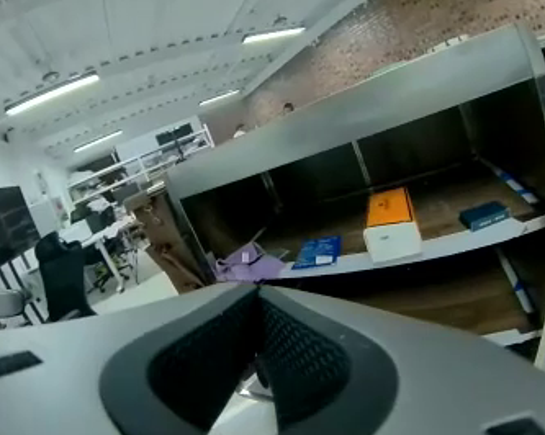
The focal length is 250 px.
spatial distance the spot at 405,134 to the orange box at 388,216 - 0.42m
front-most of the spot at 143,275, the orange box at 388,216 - The orange box at 388,216
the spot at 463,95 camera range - 0.26m
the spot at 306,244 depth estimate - 0.61m
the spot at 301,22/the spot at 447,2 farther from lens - The spot at 301,22
